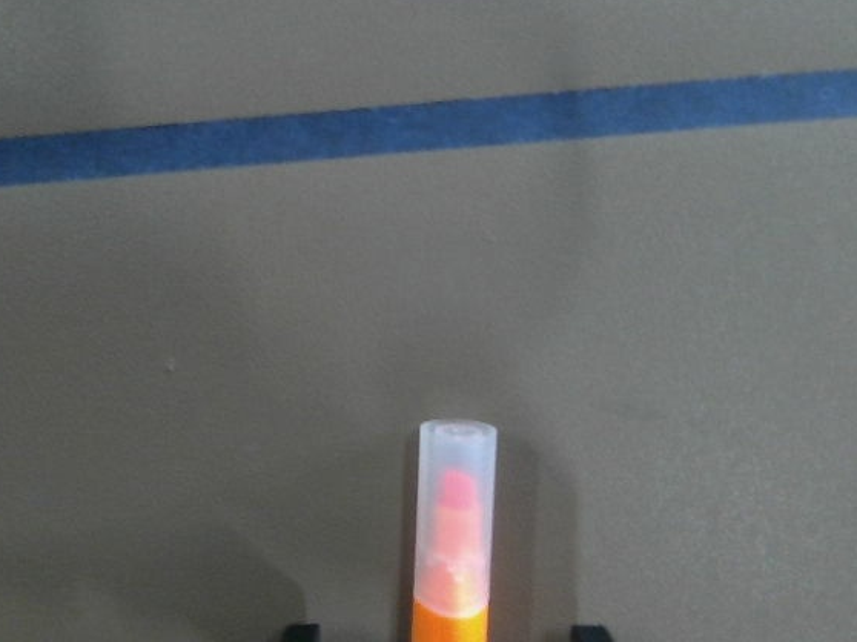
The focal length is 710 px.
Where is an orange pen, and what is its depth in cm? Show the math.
Pixel: (455, 489)
Edges: (417, 530), (491, 533)
Size in the image = sqrt((491 - 417)^2 + (533 - 530)^2) = 74 px
Actual size: about 1.5 cm
Distance from the camera = focal length * actual size / size in the image = 710 * 1.5 / 74 = 14.4 cm
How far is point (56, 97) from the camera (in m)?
0.147
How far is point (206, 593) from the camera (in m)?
0.152
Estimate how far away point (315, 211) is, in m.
0.149
